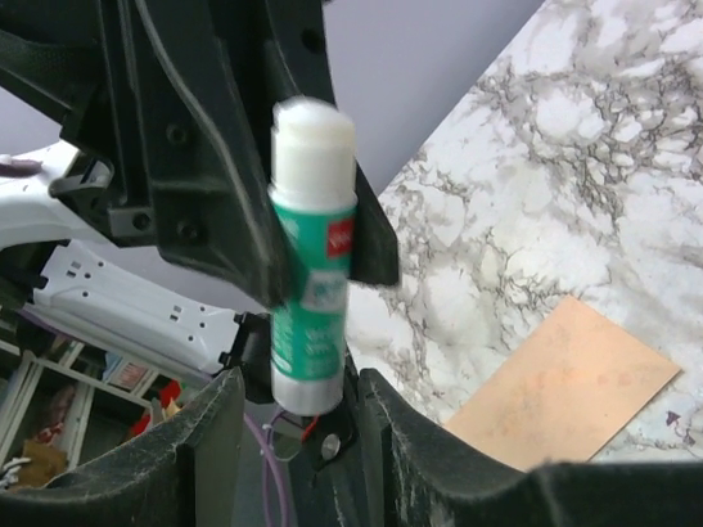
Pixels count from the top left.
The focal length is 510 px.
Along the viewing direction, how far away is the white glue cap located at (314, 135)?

0.098 metres.

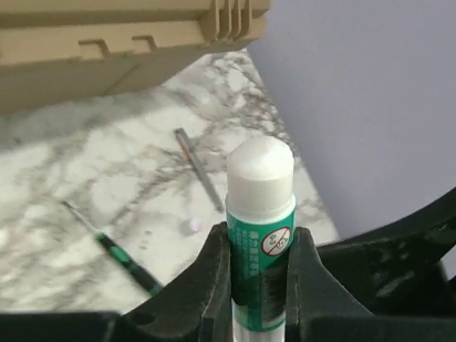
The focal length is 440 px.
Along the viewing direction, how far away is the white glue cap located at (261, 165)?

0.108 metres.

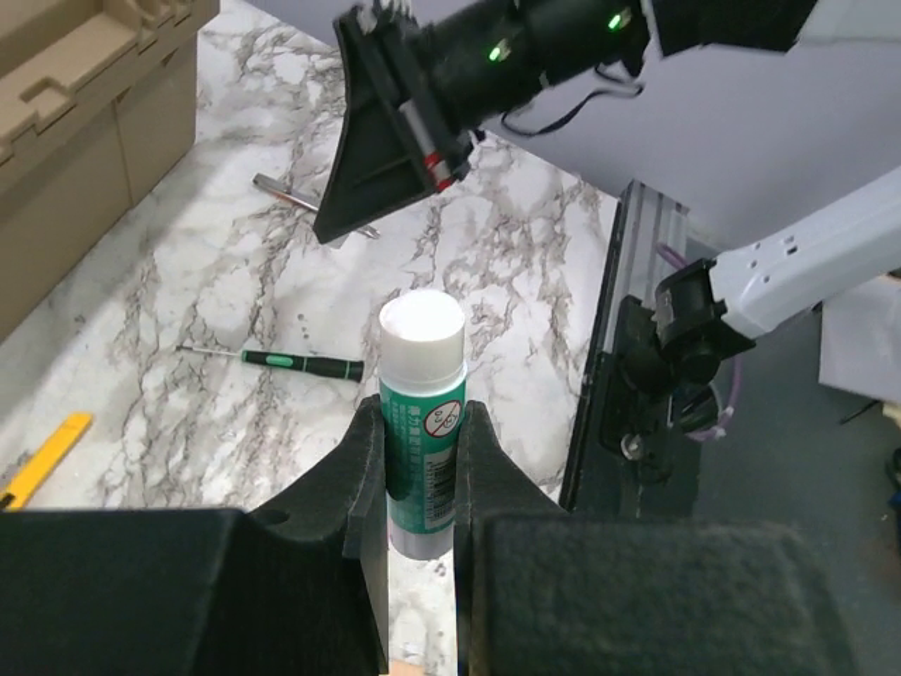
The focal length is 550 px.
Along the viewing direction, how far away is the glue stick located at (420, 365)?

0.110 metres.

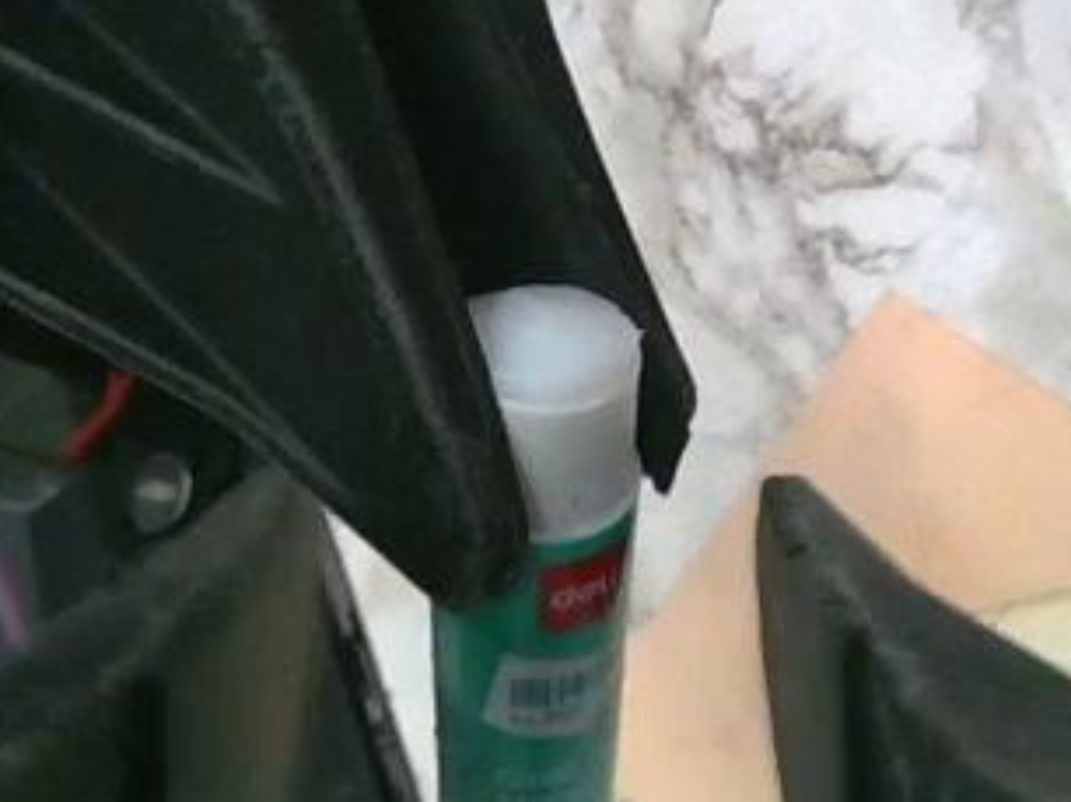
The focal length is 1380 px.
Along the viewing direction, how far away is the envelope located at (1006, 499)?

0.360 metres.

